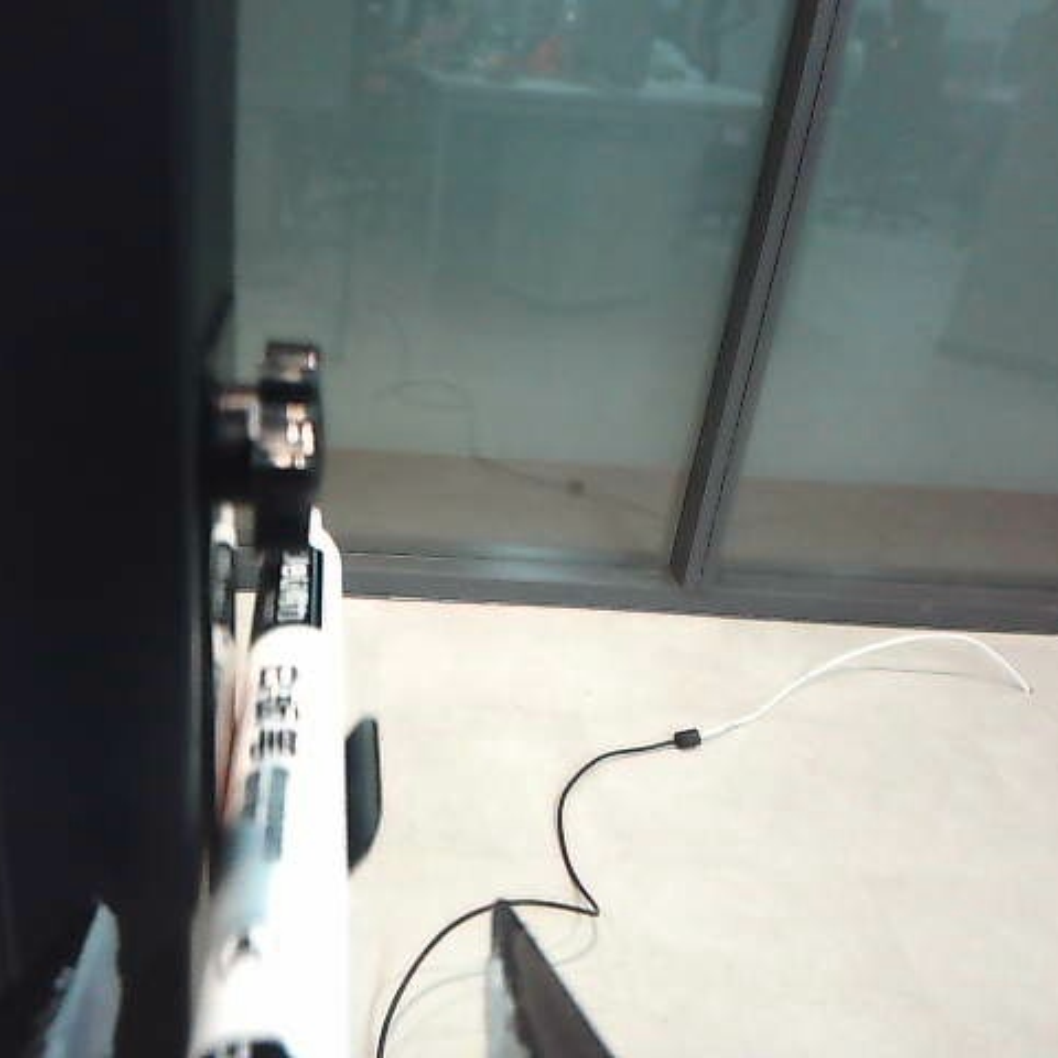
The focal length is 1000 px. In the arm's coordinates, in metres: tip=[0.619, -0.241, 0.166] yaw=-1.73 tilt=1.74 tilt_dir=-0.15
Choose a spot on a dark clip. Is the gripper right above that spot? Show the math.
Dark clip: at (265, 430)
Going straight down, the gripper lands at: (302, 965)
Offset right in the image ~ -0.008 m
Offset up in the image ~ 0.019 m
Image right, in the arm's axes = (cos(yaw), sin(yaw)) = (cos(-1.73), sin(-1.73)) = (-0.159, -0.987)
Image up, in the arm's axes = (-sin(yaw), cos(yaw)) = (0.987, -0.159)
Move = offset right * image right + offset up * image up = -0.008 * (-0.159, -0.987) + 0.019 * (0.987, -0.159) = (0.020, 0.005) m
Goal = tip + move = (0.619, -0.241) + (0.020, 0.005) = (0.639, -0.236) m
Distance to move = sqrt(0.020**2 + 0.005**2) = 0.021 m
Lined up (within 0.02 m)? 0.021 >= 0.02, so no
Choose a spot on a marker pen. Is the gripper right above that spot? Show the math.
Marker pen: at (281, 772)
Going straight down, the gripper lands at: (302, 965)
Offset right in the image ~ -0.005 m
Offset up in the image ~ 0.027 m
Image right, in the arm's axes = (cos(yaw), sin(yaw)) = (cos(-1.73), sin(-1.73)) = (-0.159, -0.987)
Image up, in the arm's axes = (-sin(yaw), cos(yaw)) = (0.987, -0.159)
Move = offset right * image right + offset up * image up = -0.005 * (-0.159, -0.987) + 0.027 * (0.987, -0.159) = (0.027, 0.001) m
Goal = tip + move = (0.619, -0.241) + (0.027, 0.001) = (0.646, -0.240) m
Distance to move = sqrt(0.027**2 + 0.001**2) = 0.027 m
Lined up (within 0.02 m)? 0.027 >= 0.02, so no
